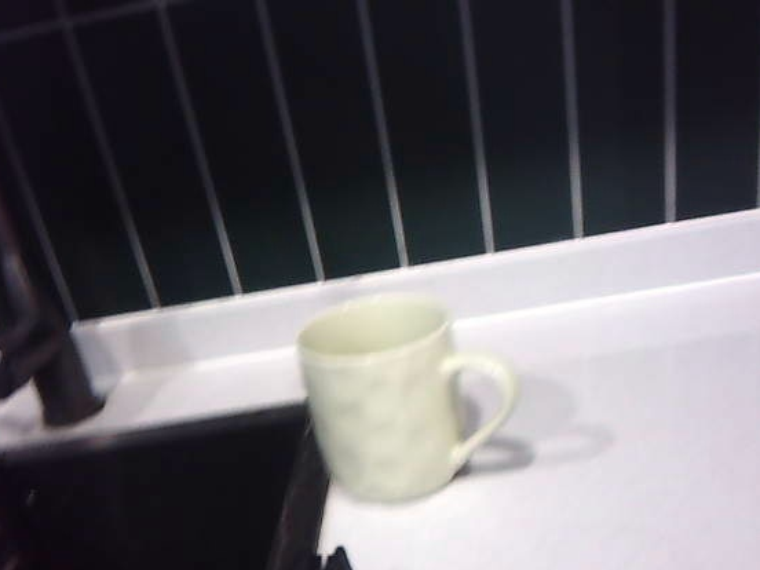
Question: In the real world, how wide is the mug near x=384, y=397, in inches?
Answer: 4.7

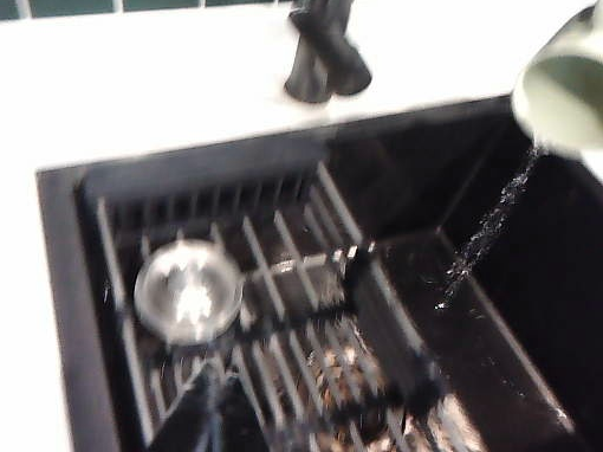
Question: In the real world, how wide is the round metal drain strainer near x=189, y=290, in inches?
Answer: 3.4

